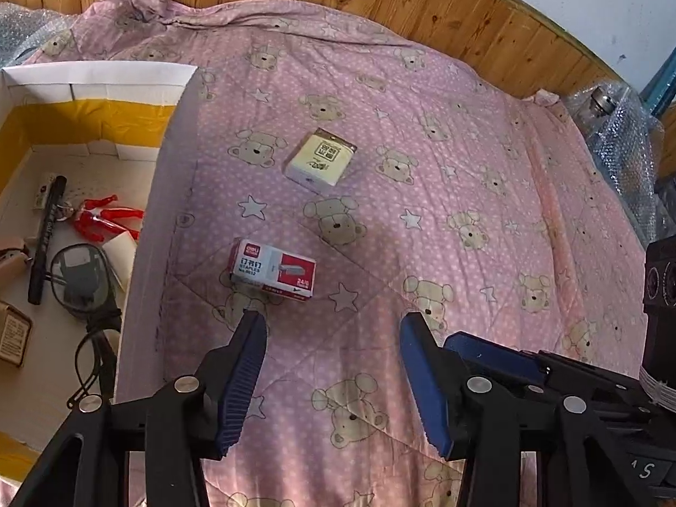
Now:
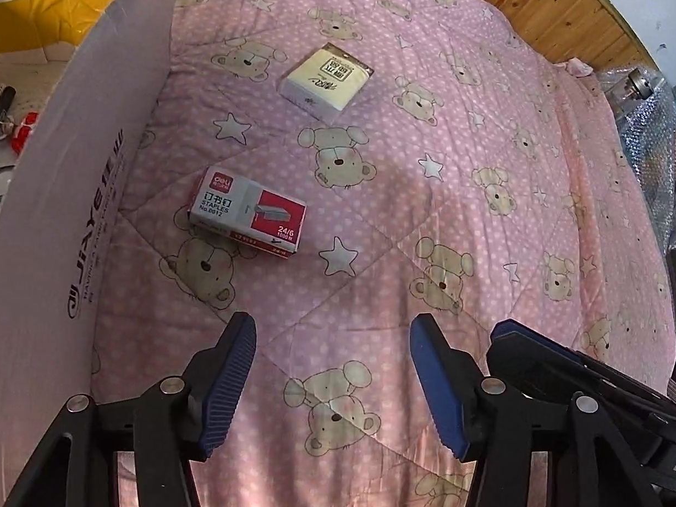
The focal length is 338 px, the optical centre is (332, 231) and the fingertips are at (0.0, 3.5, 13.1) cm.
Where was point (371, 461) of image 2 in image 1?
[383, 450]
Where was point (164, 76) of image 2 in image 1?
[193, 168]
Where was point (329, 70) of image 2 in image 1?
[321, 153]
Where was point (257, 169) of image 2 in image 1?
[276, 238]
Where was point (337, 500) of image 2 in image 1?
[359, 485]
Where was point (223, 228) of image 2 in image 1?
[257, 283]
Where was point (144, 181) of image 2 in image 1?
[192, 253]
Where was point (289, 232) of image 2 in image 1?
[305, 282]
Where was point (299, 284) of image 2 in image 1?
[316, 320]
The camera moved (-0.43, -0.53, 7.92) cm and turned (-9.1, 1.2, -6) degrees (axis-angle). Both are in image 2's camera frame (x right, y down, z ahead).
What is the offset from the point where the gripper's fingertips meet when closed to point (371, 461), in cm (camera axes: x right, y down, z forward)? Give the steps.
Same point in image 1: (383, 450)
Lens distortion: large, but it mostly cancels out here
Without the rotation = (383, 450) rotated by (9.1, -1.2, 6) degrees = (353, 383)
Parallax in y = 383 − 461 = -78 px
Pixels from centre = 383 − 231 = 152 px
Depth = (focal length × move down − pixels from centre × move ahead) ÷ parallax = (338 × (-0.53) − 152 × 7.92) ÷ (-78) = (-179.14 − 1203.84) ÷ (-78) = -1382.98 ÷ (-78) = 17.7 cm
Right of the camera ≈ 2.5 cm
Down from the camera ≈ 14.5 cm
Offset = (right, down, depth) − fingertips = (2.5, 14.5, 17.7) − (0.0, 3.5, 13.1) = (2.5, 11.0, 4.6) cm
Would closing now pinch that exact spot? no
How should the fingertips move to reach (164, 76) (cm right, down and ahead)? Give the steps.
Same point in image 1: (193, 168)
Lens distortion: too large to triangulate
Estimated depth ≈ 22.4 cm
Right of the camera ≈ -13.3 cm
Down from the camera ≈ -12.3 cm
Offset = (right, down, depth) − fingertips = (-13.3, -12.3, 22.4) − (0.0, 3.5, 13.1) = (-13.3, -15.8, 9.3) cm
Would closing now pinch that exact spot? no
